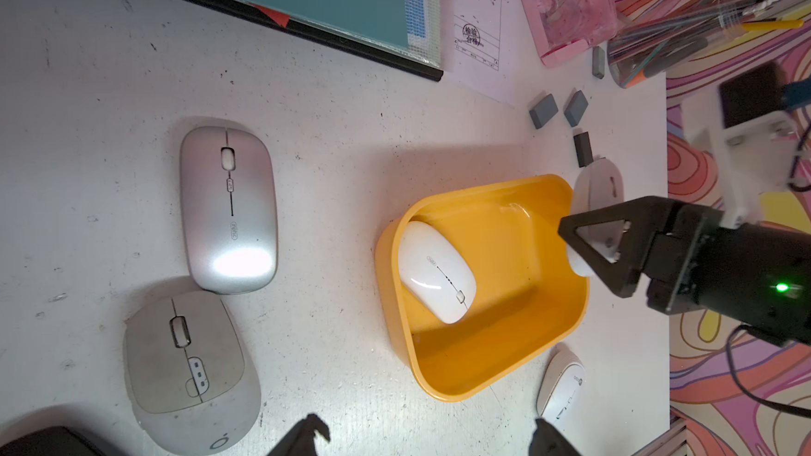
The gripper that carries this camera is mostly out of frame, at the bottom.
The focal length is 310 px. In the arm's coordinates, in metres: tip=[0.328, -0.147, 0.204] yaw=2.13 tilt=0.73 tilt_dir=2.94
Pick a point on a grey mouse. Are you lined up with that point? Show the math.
Grey mouse: pixel (229, 201)
Where the gripper would land, going straight down: (301, 337)
Error right in the image ≈ -0.052 m
Error up in the image ≈ 0.096 m
Image right, in the arm's axes = (cos(yaw), sin(yaw)) = (cos(2.13), sin(2.13)) = (-0.531, 0.848)
Image up, in the arm's axes = (-sin(yaw), cos(yaw)) = (-0.848, -0.531)
Move = error right × image right + error up × image up = -0.052 × (-0.531, 0.848) + 0.096 × (-0.848, -0.531) = (-0.054, -0.095) m
Goal = tip + move = (0.328, -0.147) + (-0.054, -0.095) = (0.274, -0.242) m
Distance to move = √((-0.054)² + (-0.095)²) = 0.109 m
Lined up (within 0.02 m)? 0.109 ≥ 0.02, so no
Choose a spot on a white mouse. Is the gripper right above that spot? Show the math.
White mouse: pixel (435, 272)
Where the gripper would land, going straight down: (301, 337)
Error right in the image ≈ 0.112 m
Error up in the image ≈ 0.050 m
Image right, in the arm's axes = (cos(yaw), sin(yaw)) = (cos(2.13), sin(2.13)) = (-0.531, 0.848)
Image up, in the arm's axes = (-sin(yaw), cos(yaw)) = (-0.848, -0.531)
Move = error right × image right + error up × image up = 0.112 × (-0.531, 0.848) + 0.050 × (-0.848, -0.531) = (-0.102, 0.068) m
Goal = tip + move = (0.328, -0.147) + (-0.102, 0.068) = (0.226, -0.079) m
Distance to move = √((-0.102)² + 0.068²) = 0.123 m
Lined up (within 0.02 m)? 0.123 ≥ 0.02, so no
